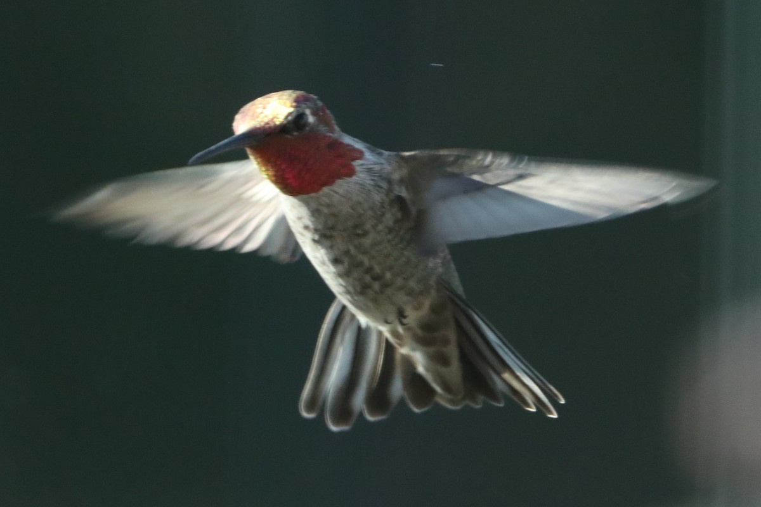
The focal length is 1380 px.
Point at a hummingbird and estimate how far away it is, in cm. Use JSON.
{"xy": [378, 244], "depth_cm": 23.1}
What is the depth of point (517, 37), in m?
0.31
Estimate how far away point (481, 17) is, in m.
0.31
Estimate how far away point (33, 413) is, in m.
0.29
